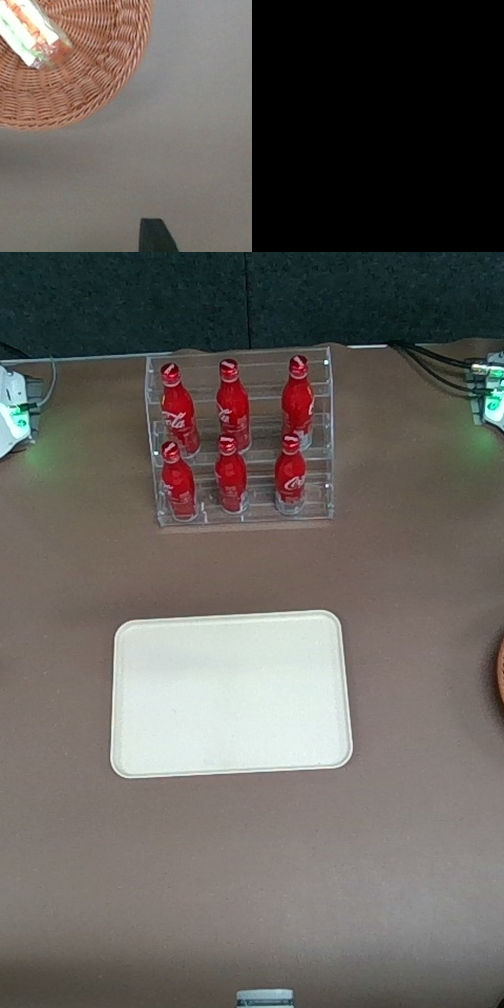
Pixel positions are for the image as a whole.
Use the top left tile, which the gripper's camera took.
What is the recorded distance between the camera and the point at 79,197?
0.68m

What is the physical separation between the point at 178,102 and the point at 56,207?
0.766 ft

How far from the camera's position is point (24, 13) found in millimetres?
484

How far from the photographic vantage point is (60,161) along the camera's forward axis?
654 millimetres

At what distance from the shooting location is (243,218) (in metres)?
0.74

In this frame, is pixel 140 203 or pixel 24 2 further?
pixel 140 203

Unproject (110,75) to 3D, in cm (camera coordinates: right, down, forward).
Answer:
(-2.0, -6.4, 58.2)

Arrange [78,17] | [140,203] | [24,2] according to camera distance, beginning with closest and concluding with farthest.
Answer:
[24,2] < [78,17] < [140,203]

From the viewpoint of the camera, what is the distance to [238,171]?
0.71 m

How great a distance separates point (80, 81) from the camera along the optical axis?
0.60 m

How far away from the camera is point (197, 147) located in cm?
68.9

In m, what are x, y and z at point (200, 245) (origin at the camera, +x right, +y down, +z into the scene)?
(0.109, 0.180, 0.744)

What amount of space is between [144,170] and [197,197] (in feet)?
0.30

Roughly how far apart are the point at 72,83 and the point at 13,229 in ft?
0.80

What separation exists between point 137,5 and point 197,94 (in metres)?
0.17

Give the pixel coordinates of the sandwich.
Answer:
[20,18]

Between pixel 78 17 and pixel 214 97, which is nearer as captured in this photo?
pixel 78 17

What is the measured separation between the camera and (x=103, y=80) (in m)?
0.58
